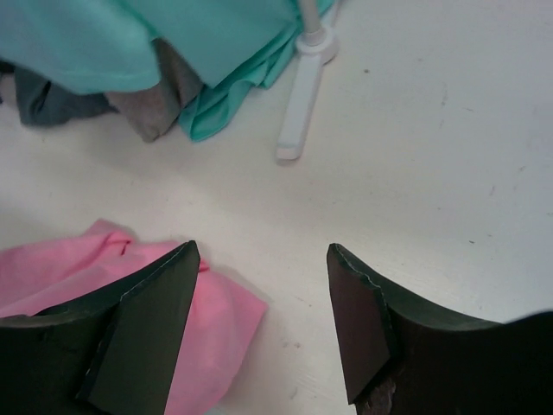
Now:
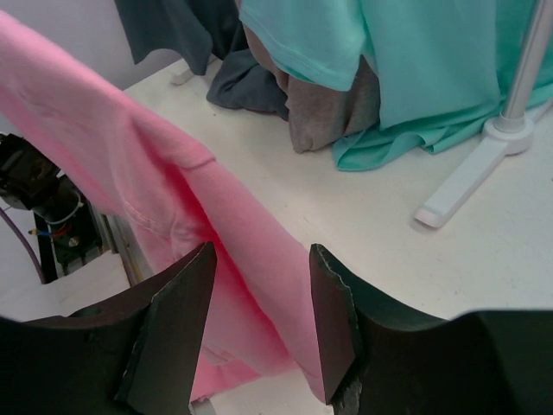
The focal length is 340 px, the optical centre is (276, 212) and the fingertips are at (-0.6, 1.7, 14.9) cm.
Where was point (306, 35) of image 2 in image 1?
[84, 53]
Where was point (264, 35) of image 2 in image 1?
[42, 67]
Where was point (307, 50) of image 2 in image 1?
[95, 66]
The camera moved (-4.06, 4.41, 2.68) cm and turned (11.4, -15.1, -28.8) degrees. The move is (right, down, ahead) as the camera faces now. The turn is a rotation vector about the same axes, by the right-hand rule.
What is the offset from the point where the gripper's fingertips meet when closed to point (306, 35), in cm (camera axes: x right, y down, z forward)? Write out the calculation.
Match in image 1: (84, 53)
Lens distortion: small
Corrected for the turn = (84, 53) rotated by (-11.4, 15.1, 28.8) degrees = (263, 95)
Parallax in y = 95 − 35 = 60 px
Pixels from centre = 95 − 212 = -117 px
Depth = (focal length × move down − pixels from centre × move ahead) / parallax = (340 × 4.41 − (-117) × 2.68) / 60 = (1499.4 − (-313.56)) / 60 = 1812.96 / 60 = 30.2 cm
Right of the camera ≈ 2.7 cm
Down from the camera ≈ -15.9 cm
From the fingertips = (right, down, depth) − fingertips = (2.7, -15.9, 30.2) − (-0.6, 1.7, 14.9) = (3.3, -17.6, 15.3) cm
Between the fingers? no
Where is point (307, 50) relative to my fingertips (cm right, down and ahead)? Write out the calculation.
Match in image 1: (95, 66)
Lens distortion: small
Corrected for the turn = (95, 66) rotated by (-11.4, 15.1, 28.8) degrees = (266, 108)
Parallax in y = 108 − 50 = 58 px
Pixels from centre = 108 − 212 = -104 px
Depth = (focal length × move down − pixels from centre × move ahead) / parallax = (340 × 4.41 − (-104) × 2.68) / 58 = (1499.4 − (-278.72)) / 58 = 1778.12 / 58 = 30.7 cm
Right of the camera ≈ 2.8 cm
Down from the camera ≈ -14.8 cm
From the fingertips = (right, down, depth) − fingertips = (2.8, -14.8, 30.7) − (-0.6, 1.7, 14.9) = (3.4, -16.5, 15.8) cm
Between the fingers? no
